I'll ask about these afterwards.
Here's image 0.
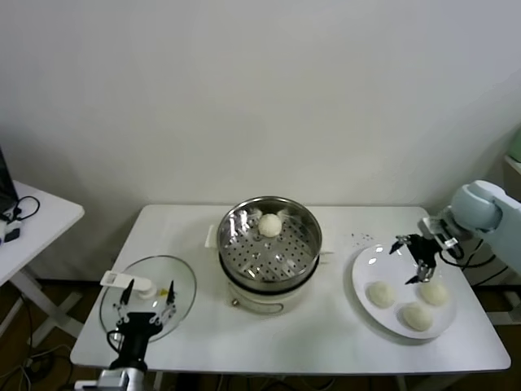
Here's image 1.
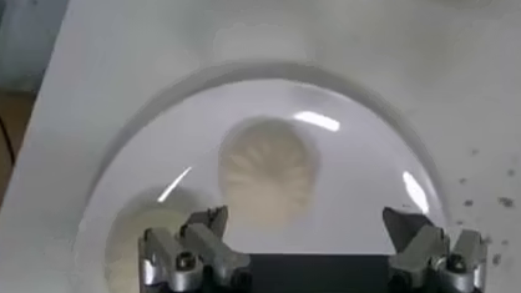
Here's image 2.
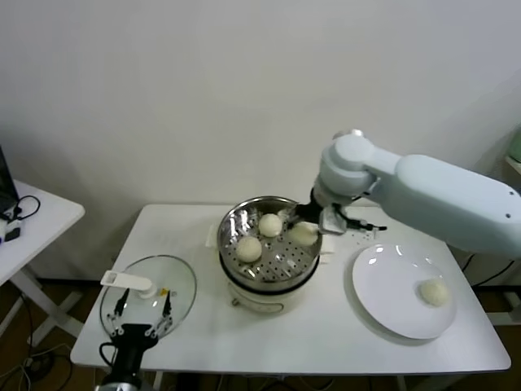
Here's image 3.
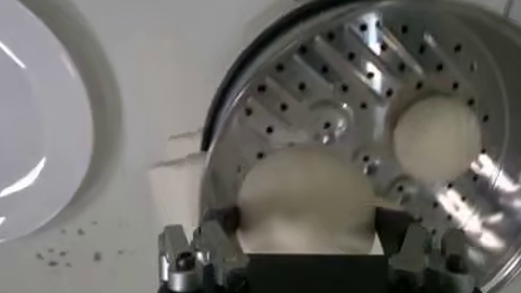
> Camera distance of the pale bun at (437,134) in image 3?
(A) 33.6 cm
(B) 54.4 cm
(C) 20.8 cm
(A)
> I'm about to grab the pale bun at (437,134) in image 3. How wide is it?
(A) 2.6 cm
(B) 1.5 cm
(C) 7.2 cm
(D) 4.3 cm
(C)
